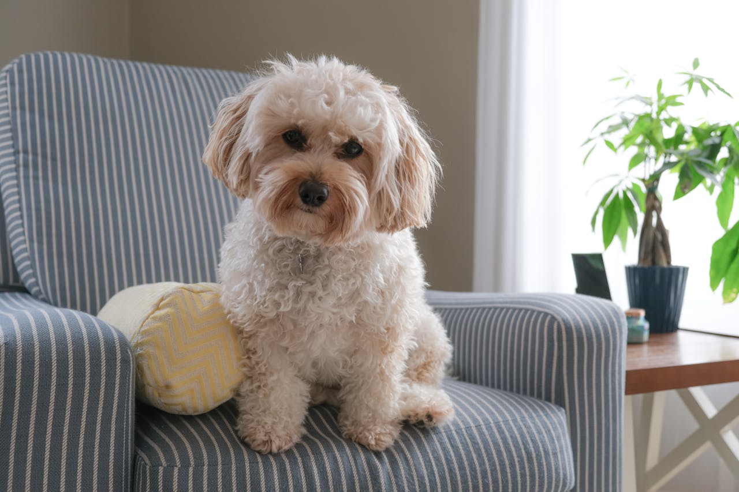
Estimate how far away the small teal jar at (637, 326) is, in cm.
186.6
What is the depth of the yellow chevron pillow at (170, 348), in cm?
117.2
